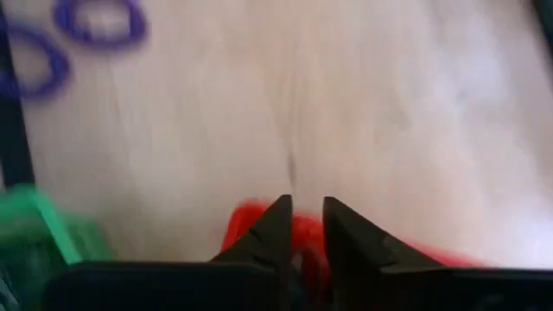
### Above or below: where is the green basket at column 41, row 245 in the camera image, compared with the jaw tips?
below

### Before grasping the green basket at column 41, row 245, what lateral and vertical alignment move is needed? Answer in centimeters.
left by 14 centimeters / down by 4 centimeters

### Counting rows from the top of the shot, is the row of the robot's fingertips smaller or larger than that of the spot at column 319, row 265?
smaller

